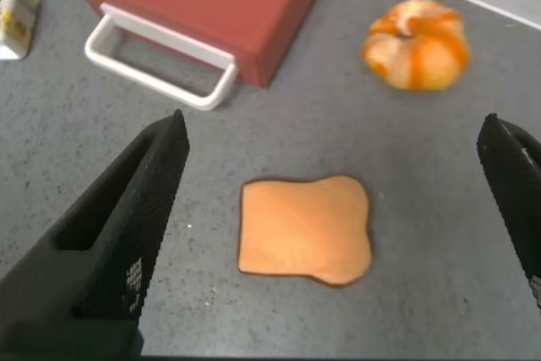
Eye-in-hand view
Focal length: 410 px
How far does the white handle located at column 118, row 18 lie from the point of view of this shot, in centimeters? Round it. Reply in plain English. Relative to the camera, the white handle located at column 118, row 18 sits at a depth of 40 centimeters.
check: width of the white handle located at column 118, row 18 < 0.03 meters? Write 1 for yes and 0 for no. 0
